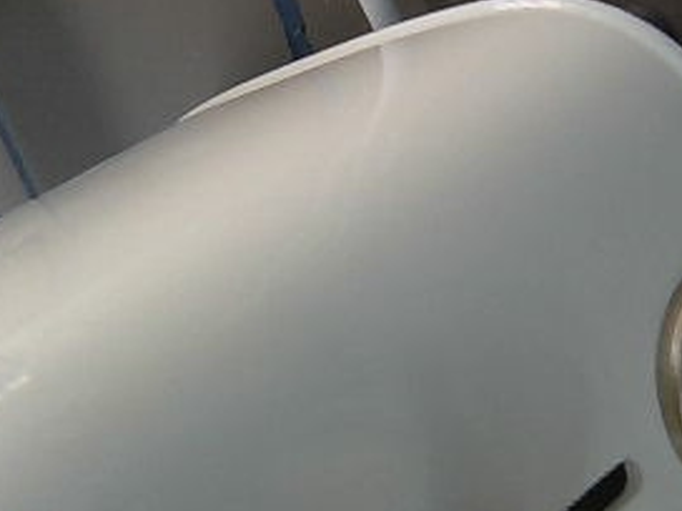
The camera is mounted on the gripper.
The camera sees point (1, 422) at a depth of 15.3cm.
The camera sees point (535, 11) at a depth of 22.0cm.
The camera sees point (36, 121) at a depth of 48.4cm.
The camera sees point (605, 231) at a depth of 18.3cm.
